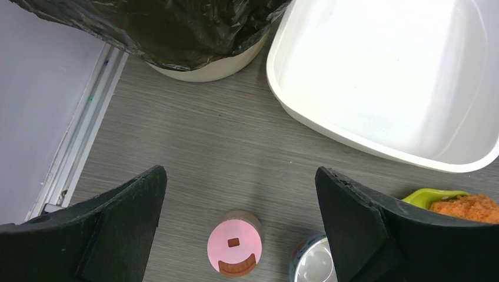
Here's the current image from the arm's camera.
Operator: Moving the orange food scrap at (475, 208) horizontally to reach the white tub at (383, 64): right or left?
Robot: left
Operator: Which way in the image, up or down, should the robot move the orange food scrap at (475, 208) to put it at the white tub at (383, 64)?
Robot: up
